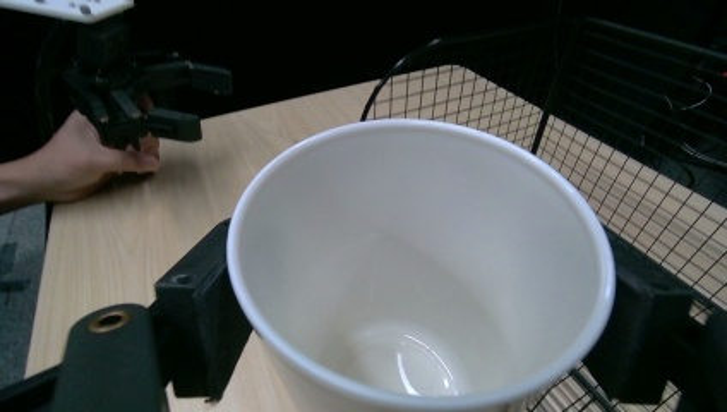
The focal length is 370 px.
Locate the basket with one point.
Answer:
[600, 155]

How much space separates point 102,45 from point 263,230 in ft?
1.08

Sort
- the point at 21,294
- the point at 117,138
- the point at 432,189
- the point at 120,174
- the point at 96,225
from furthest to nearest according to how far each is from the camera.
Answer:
the point at 21,294, the point at 120,174, the point at 96,225, the point at 117,138, the point at 432,189

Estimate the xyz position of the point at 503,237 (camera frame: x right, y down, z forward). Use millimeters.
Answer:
(34, 8, 89)

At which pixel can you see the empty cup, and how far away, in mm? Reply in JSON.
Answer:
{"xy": [420, 275], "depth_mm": 116}

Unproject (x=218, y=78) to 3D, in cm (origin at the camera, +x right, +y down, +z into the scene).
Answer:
(-14.9, -13.2, 38.3)

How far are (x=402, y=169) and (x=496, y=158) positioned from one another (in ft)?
0.07

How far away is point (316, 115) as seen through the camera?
0.51 m

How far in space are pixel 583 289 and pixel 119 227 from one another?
1.312 feet

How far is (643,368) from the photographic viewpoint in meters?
0.06

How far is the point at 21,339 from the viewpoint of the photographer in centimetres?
100.9

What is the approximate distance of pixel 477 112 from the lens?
0.51 metres

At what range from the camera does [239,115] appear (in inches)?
20.33

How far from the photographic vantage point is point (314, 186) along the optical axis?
0.286ft

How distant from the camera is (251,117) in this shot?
0.51 m

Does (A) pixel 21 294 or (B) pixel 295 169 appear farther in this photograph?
(A) pixel 21 294

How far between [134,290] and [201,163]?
0.18 meters

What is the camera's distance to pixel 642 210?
1.176 ft

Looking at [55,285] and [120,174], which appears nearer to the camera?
[55,285]
